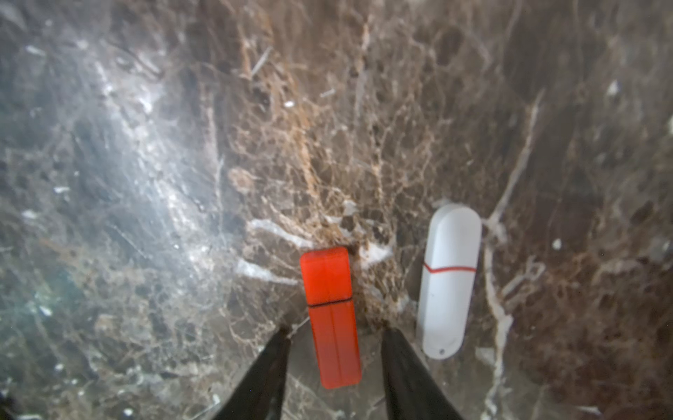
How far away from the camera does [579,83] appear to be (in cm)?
8.0

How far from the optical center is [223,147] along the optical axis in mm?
76

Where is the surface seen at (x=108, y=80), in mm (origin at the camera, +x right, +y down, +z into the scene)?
(-67, -35, 69)

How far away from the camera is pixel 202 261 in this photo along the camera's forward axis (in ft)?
0.281

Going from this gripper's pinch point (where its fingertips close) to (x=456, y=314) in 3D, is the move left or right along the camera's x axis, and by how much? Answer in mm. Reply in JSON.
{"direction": "right", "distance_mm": 46}

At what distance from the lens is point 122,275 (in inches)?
3.32

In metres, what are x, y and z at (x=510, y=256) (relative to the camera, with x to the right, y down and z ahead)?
(0.071, 0.018, 0.096)

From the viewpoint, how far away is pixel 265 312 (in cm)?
9.3

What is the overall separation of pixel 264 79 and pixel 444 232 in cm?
7.6

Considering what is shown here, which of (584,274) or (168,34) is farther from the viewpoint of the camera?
(584,274)

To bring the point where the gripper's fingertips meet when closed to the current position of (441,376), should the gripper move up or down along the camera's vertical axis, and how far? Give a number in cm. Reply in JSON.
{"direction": "down", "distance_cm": 2.2}

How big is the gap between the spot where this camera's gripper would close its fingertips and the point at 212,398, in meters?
0.060

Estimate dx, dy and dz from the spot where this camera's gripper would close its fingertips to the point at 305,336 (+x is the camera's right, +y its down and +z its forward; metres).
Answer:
(-0.013, -0.001, 0.003)

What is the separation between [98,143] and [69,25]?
29 millimetres

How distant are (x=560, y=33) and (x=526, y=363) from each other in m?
0.129

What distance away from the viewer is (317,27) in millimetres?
70

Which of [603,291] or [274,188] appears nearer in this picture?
[274,188]

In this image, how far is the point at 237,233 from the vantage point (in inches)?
3.31

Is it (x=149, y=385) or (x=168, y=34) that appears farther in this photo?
(x=149, y=385)

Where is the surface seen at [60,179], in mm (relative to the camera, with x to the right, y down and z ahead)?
(-87, -9, 75)

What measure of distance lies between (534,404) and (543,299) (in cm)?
5.9

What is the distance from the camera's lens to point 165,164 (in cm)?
7.6

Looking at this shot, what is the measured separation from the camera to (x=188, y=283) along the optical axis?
0.087 m

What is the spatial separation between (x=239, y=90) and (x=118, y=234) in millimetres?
62

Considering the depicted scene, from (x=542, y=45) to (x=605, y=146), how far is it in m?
0.045
